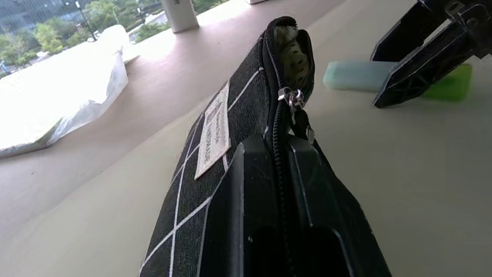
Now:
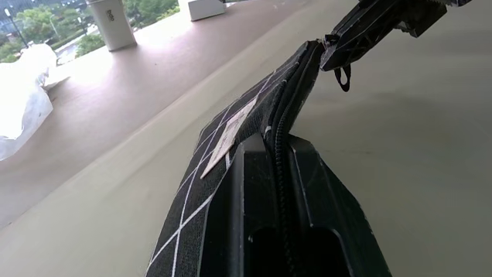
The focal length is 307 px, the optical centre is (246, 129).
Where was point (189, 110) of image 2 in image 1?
hidden
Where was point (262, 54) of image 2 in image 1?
[326, 31]
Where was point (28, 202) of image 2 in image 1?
[114, 157]
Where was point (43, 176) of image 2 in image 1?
[125, 137]
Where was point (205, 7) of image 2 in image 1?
out of view
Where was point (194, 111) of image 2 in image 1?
hidden
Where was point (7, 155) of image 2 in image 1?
[91, 119]
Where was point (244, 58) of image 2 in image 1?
hidden
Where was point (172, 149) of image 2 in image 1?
hidden
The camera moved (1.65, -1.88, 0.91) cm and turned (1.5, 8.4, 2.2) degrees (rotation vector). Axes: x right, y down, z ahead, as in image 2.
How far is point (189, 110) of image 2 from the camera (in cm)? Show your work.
Same point in image 1: hidden, so can't triangulate
Estimated depth ≈ 27.9 cm
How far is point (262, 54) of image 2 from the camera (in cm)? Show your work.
Same point in image 1: (326, 31)
Lens distortion: small
Corrected for the turn = (326, 31) rotated by (-1.5, -8.4, -2.2) degrees = (275, 40)
Shift in y = 40 − 54 = -14 px
Pixels from centre = 40 − 129 = -89 px
Depth = (focal length × move down − pixels from centre × move ahead) / shift = (307 × (-1.88) − (-89) × 0.91) / (-14) = (-577.16 − (-80.99)) / (-14) = -496.17 / (-14) = 35.4 cm
